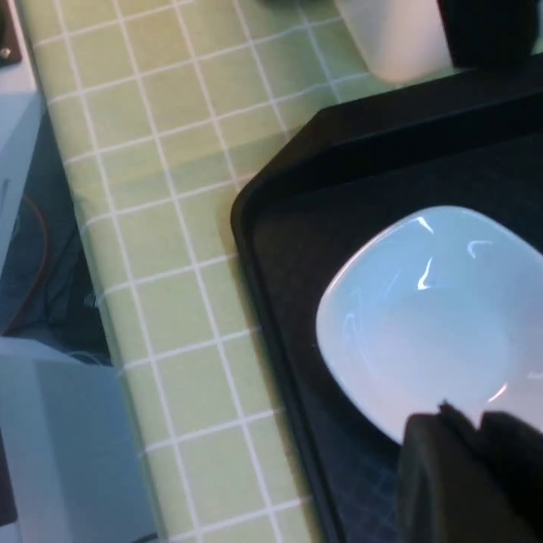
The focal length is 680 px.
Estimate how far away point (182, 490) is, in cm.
36.8
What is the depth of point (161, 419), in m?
0.382
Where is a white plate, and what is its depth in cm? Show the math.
Location: (457, 323)
Opposite edges: (378, 428), (535, 250)
Size in pixels = √((535 − 378)² + (428 − 250)²) = 237 px
Real size ≈ 12.5 cm
Depth = focal length × real size / size in pixels = 680 × 12.5 / 237 = 35.9 cm
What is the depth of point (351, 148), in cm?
39.9
